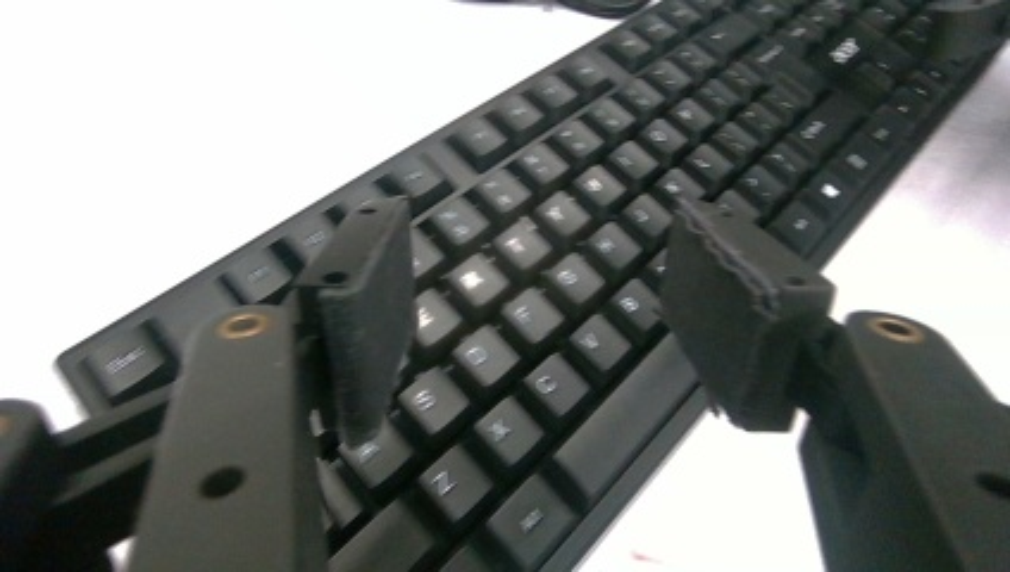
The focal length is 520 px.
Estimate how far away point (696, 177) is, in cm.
18.8
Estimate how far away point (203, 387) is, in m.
0.065
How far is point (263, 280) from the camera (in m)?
0.145
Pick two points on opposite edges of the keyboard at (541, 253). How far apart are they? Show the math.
Actual size ~ 13.1 cm
Edges: (461, 118), (663, 458)
Size in the image = sqrt((663 - 461)**2 + (458 - 118)**2) = 395 px
